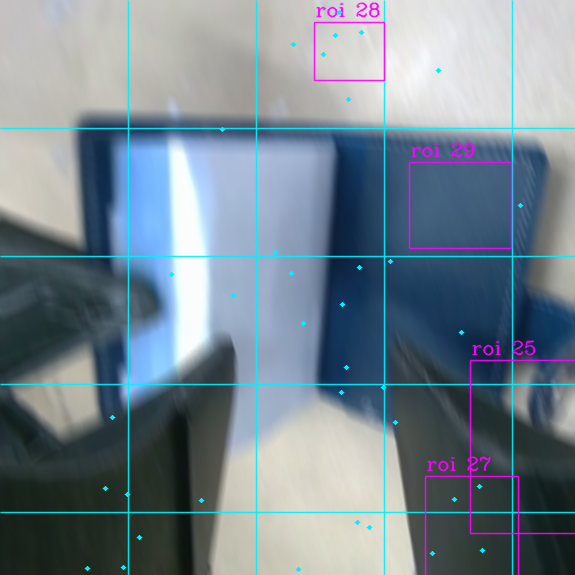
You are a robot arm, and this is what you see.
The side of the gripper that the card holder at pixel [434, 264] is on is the right.
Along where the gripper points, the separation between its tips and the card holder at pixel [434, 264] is 2.9 cm.
